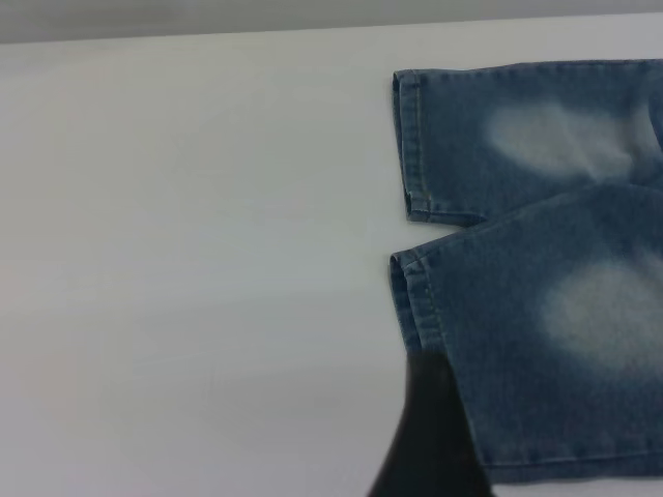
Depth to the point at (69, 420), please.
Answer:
Roughly 44.7 centimeters from the viewpoint.
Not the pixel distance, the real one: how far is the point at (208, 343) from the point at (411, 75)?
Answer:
34.2 centimeters
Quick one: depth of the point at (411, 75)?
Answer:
About 64.1 centimeters from the camera.
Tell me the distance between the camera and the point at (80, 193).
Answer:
Roughly 56.9 centimeters from the viewpoint.
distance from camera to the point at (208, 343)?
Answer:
That's 48.3 centimeters.
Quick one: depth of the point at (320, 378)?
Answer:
46.7 centimeters, roughly.
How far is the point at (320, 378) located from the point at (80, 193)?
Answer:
About 28.1 centimeters.
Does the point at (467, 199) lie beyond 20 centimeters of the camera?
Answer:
Yes.
